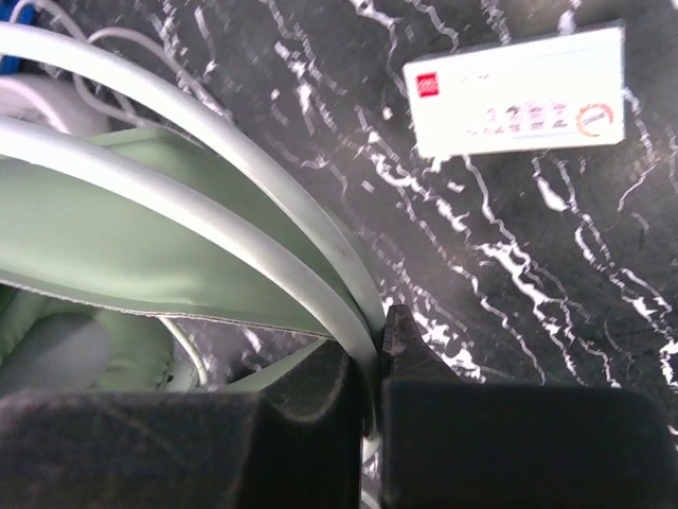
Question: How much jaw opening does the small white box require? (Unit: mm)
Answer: Just about 55 millimetres.

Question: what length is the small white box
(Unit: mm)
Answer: 111 millimetres, roughly.

